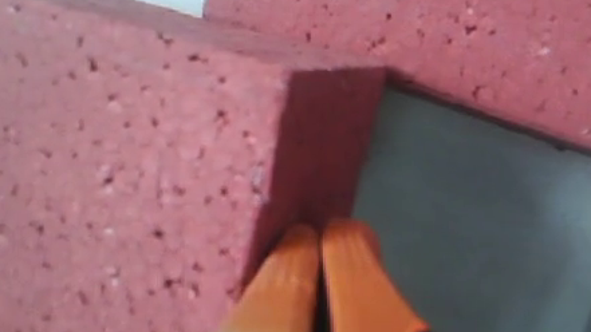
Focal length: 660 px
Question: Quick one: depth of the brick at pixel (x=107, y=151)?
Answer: 4.3 inches.

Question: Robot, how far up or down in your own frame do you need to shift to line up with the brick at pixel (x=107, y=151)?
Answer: 1.0 inches up.

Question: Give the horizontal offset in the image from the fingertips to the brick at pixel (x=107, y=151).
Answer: 1.4 inches to the left.

